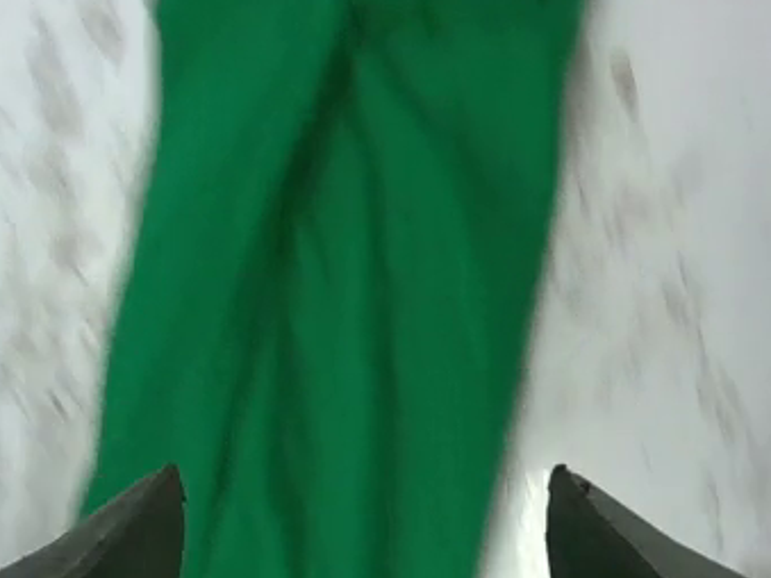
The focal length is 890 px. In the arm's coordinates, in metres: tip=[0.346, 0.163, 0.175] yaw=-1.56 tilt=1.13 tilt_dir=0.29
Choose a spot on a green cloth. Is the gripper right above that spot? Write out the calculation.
Green cloth: at (371, 3)
Spot straight below the gripper: (624, 514)
Error right in the picture ≈ -0.078 m
Error up in the picture ≈ 0.193 m
Picture right, in the arm's axes = (cos(yaw), sin(yaw)) = (cos(-1.56), sin(-1.56)) = (0.011, -1.000)
Picture up, in the arm's axes = (-sin(yaw), cos(yaw)) = (1.000, 0.011)
Move = error right · picture right + error up · picture up = -0.078 · (0.011, -1.000) + 0.193 · (1.000, 0.011) = (0.192, 0.080) m
Goal = tip + move = (0.346, 0.163) + (0.192, 0.080) = (0.538, 0.243) m
Length of the move = √(0.192² + 0.080²) = 0.208 m
Lined up (within 0.02 m)? 0.208 ≥ 0.02, so no
